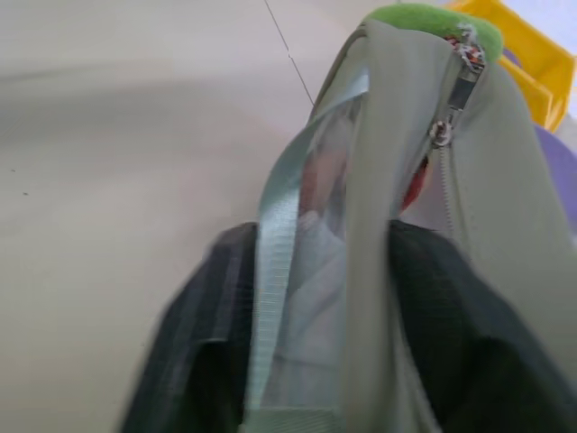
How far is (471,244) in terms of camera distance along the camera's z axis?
100 millimetres

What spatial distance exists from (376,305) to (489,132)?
7.2cm

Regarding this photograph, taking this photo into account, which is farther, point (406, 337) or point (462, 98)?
point (462, 98)

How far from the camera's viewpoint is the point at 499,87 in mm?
116

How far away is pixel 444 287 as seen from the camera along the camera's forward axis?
6.7 cm

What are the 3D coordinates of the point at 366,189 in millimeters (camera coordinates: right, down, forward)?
(22, -7, 95)

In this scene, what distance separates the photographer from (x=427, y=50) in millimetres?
116

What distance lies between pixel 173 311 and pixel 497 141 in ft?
0.353

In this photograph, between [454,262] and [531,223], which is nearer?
[454,262]

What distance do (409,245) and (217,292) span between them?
0.142 ft

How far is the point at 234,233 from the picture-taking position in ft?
0.273

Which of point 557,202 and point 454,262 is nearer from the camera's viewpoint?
point 454,262

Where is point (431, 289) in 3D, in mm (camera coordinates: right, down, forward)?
(29, 14, 69)

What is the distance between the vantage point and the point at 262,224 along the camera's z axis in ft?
0.309

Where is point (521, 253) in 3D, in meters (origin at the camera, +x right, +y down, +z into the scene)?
(0.066, 0.010, 0.097)

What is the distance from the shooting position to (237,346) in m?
0.063

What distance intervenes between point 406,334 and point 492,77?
3.63 inches

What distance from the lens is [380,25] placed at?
4.76 inches

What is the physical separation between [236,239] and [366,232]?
3.3cm

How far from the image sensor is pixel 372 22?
124 millimetres
